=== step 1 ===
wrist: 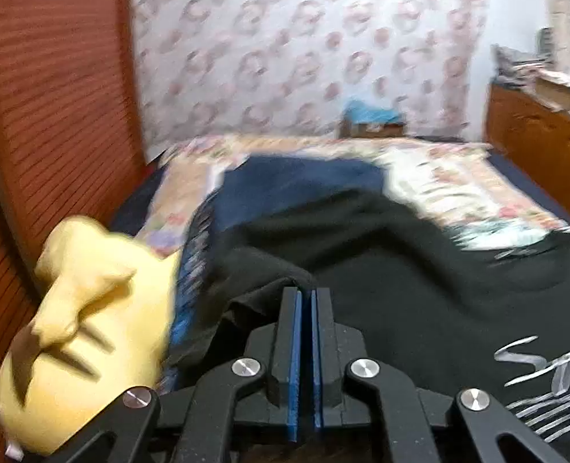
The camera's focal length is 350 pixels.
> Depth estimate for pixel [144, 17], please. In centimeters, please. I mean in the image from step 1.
Roughly 158 centimeters.
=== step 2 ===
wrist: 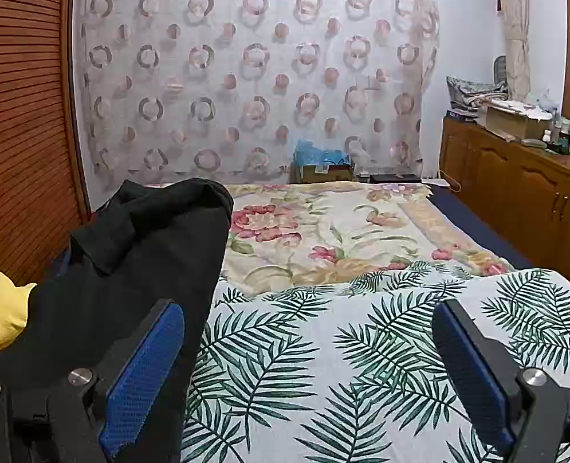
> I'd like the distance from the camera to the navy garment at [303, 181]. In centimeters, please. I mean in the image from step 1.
Roughly 30 centimeters.
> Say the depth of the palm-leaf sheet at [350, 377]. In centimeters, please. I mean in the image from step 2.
Roughly 31 centimeters.
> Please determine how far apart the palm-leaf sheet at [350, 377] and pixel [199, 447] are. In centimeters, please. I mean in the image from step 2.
Roughly 15 centimeters.
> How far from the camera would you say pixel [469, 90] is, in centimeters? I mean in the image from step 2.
Roughly 185 centimeters.
